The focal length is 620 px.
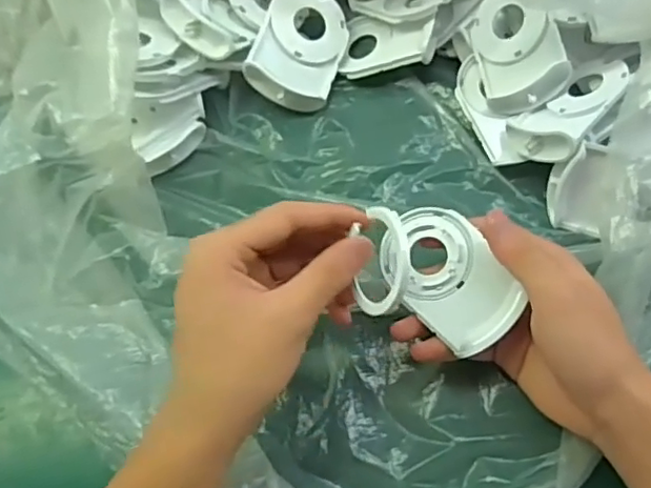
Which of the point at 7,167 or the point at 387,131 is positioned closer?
the point at 7,167

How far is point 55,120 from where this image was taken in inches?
14.90

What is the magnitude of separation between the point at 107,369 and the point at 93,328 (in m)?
0.025

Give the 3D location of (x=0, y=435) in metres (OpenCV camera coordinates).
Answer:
(-0.180, 0.109, 0.388)

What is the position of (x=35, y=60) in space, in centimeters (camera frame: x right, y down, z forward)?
(-17.2, -11.2, 41.6)

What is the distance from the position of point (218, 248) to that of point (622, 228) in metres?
0.219

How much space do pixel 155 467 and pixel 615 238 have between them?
26.2 centimetres

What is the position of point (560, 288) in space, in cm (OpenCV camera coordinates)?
(11.3, 2.2, 28.3)

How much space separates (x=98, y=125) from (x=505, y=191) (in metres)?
0.247

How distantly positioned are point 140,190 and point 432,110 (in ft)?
0.643

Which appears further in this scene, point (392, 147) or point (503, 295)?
point (392, 147)

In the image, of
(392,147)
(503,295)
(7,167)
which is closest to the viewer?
(503,295)

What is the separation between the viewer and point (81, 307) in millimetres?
399

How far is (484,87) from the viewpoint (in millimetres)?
406

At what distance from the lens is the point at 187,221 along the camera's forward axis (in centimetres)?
41.4

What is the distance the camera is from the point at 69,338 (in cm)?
36.6

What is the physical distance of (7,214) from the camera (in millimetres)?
385

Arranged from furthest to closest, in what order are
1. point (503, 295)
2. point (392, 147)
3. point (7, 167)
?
point (392, 147)
point (7, 167)
point (503, 295)

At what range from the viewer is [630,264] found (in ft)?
1.089

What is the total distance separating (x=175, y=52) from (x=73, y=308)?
179 mm

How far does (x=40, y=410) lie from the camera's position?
390 mm

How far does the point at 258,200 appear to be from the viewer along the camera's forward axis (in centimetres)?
42.2
